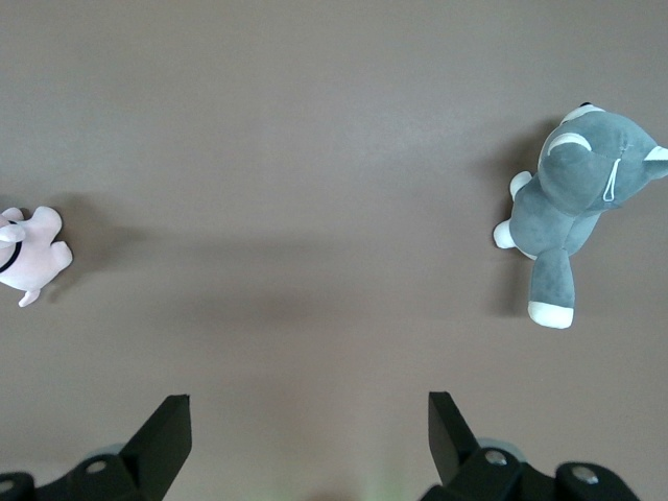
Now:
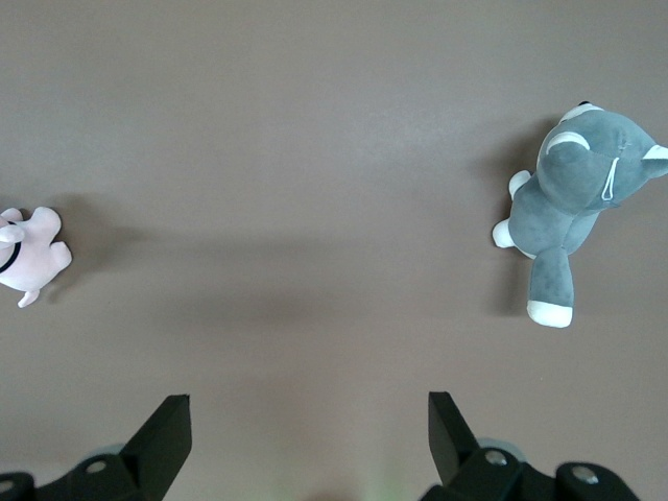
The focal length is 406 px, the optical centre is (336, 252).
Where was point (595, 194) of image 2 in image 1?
[596, 195]
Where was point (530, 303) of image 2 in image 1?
[531, 304]
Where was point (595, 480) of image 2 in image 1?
on the gripper
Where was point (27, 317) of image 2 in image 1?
[28, 317]
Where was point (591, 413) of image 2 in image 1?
[591, 414]
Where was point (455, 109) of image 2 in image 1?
[456, 109]
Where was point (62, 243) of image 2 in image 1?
[62, 243]
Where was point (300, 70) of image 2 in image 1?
[301, 70]
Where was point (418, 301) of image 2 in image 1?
[418, 301]
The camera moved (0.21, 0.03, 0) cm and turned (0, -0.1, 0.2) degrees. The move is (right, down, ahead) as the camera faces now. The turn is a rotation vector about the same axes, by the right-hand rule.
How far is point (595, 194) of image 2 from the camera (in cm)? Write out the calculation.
Same point in image 1: (596, 195)
Lens distortion: small
With the camera's turn undone = (596, 195) rotated by (0, 0.1, -0.2) degrees = (597, 194)
Disparity in x = 597 − 595 = 2 px, too small to triangulate
Depth ≈ 44.2 cm
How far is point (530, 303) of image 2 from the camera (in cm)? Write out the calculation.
Same point in image 1: (531, 304)
Lens distortion: small
With the camera's turn undone = (531, 304) rotated by (0, 0.1, -0.2) degrees = (532, 303)
Disparity in x = 532 − 530 = 2 px, too small to triangulate
Depth ≈ 51.0 cm
